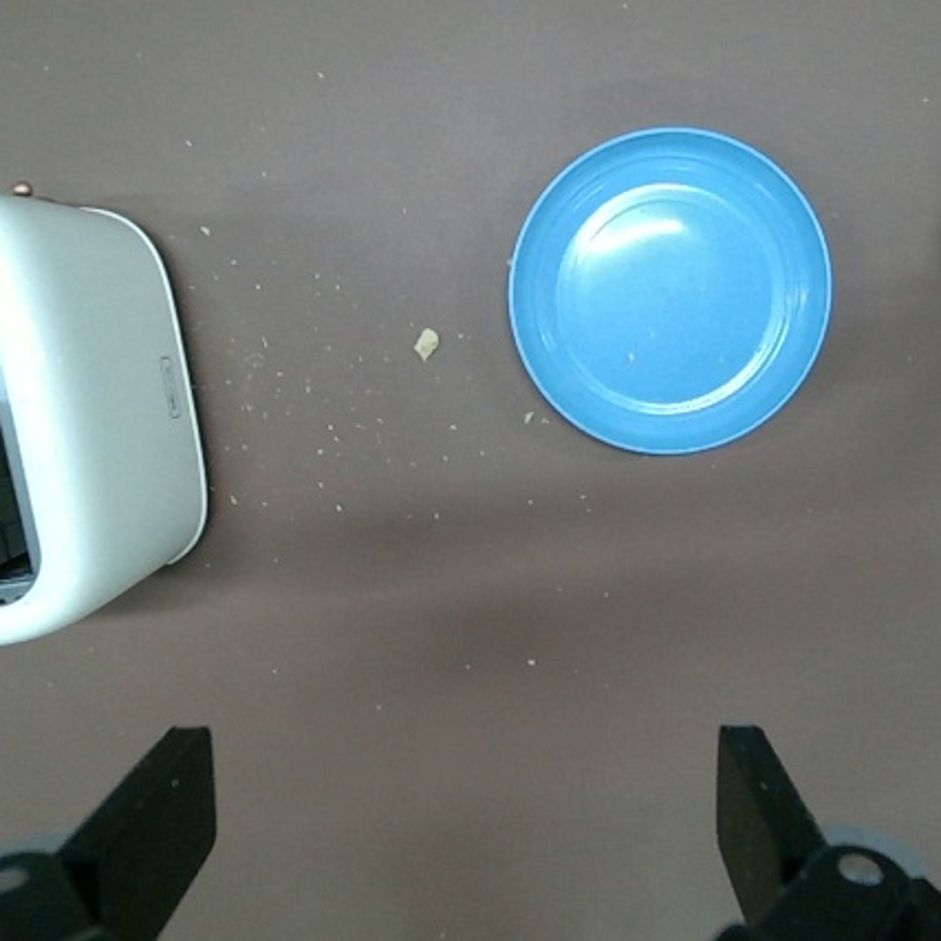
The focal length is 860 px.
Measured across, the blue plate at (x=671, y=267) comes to 7.8 in.
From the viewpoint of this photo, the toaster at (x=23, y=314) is 15.5 in away.
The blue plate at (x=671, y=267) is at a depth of 21.2 in.
